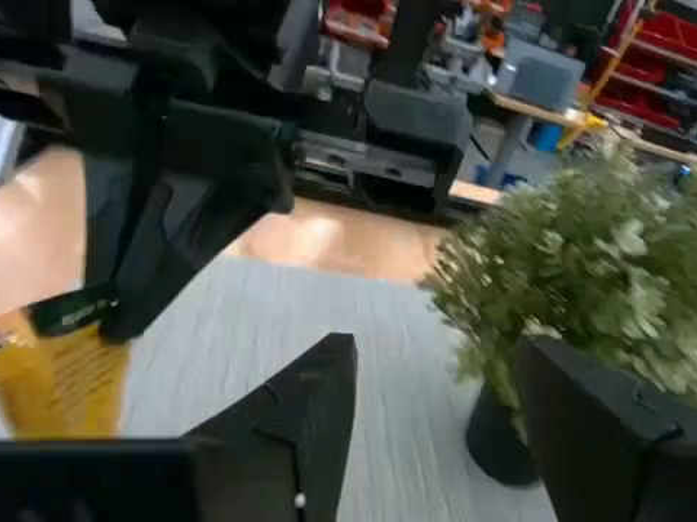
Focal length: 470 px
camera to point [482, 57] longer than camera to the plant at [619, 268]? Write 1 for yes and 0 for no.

1

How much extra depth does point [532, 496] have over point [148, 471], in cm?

around 26.6 centimeters

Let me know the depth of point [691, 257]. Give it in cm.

around 18.7 centimeters

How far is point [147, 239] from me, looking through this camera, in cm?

around 14.6 centimeters

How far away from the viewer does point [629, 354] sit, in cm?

around 18.7 centimeters

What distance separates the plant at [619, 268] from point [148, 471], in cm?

around 20.8 centimeters

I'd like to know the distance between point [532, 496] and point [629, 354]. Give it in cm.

around 16.6 centimeters

